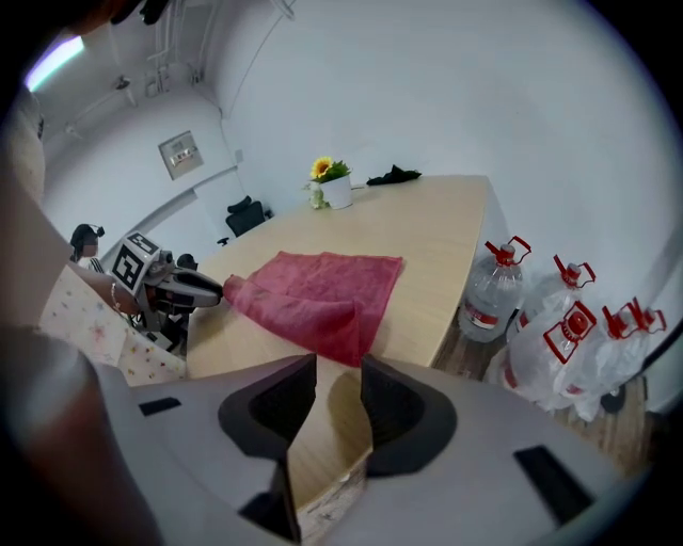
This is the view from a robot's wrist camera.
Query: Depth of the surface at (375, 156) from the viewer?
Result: 75.6 centimeters
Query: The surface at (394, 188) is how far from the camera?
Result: 58.6 centimeters
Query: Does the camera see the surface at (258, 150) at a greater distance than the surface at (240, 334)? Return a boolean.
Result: True
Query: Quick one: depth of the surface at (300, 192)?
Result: 136.5 centimeters
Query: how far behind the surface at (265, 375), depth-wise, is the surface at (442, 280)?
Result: 9.2 centimeters
